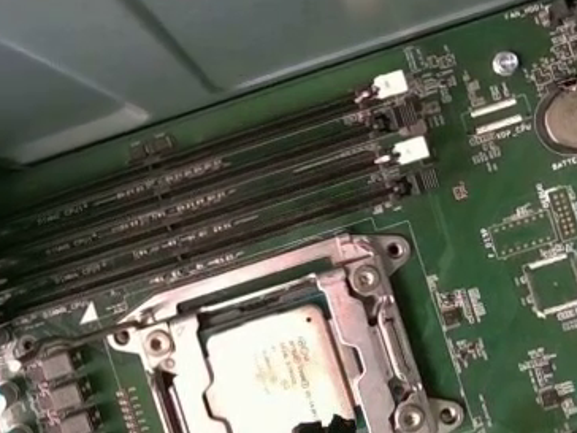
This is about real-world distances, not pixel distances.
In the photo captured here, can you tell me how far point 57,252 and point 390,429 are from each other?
0.122 m

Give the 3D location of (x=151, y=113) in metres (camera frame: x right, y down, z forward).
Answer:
(-0.042, -0.032, 0.191)

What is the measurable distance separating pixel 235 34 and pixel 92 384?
0.132m

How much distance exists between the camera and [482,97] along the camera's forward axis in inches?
7.95

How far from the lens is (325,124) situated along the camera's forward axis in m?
0.202

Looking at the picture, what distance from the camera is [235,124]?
0.204 meters

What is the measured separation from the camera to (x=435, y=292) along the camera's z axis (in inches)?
8.09

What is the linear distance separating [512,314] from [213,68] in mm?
123

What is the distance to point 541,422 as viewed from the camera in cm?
20.6

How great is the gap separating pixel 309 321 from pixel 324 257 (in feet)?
0.068

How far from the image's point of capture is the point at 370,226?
0.205 meters

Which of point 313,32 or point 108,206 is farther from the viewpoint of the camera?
point 108,206

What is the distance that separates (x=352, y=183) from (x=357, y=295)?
0.036 meters

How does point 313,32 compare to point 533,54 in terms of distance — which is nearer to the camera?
point 313,32

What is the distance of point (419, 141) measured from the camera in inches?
7.29

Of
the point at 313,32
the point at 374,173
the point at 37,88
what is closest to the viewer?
the point at 37,88

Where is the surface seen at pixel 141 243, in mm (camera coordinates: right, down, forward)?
(-48, 9, 206)

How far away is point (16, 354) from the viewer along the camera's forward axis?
211 mm

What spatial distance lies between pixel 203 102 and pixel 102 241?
2.25 inches

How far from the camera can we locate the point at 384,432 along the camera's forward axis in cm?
20.0

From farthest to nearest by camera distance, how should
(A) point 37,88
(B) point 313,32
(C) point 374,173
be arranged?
1. (C) point 374,173
2. (B) point 313,32
3. (A) point 37,88

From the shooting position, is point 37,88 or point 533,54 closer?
point 37,88

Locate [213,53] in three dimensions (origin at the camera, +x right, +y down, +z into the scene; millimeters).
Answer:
(-18, -39, 149)
